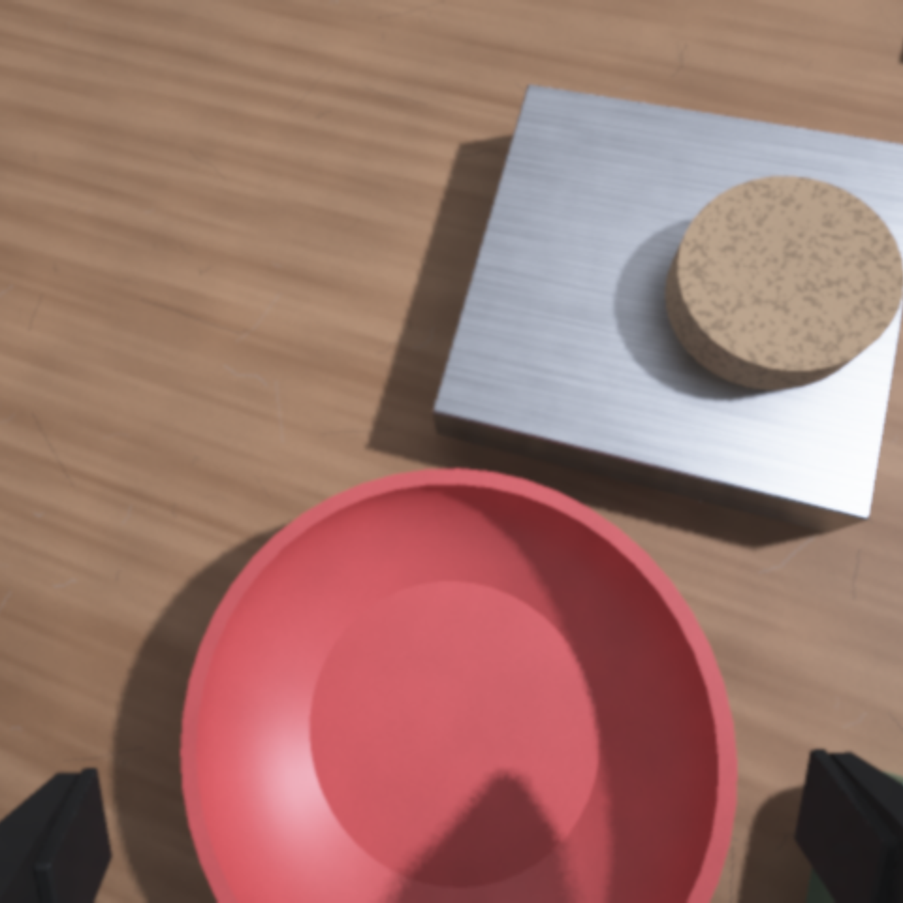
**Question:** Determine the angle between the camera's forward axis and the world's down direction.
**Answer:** approximately 14 deg

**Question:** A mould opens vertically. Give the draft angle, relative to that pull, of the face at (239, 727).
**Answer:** approximately 44 deg

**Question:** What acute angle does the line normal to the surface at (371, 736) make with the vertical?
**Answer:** approximately 0 deg

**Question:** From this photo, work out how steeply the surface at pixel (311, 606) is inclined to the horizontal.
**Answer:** approximately 36 deg

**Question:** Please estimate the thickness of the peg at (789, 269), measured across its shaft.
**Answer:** approximately 5 cm

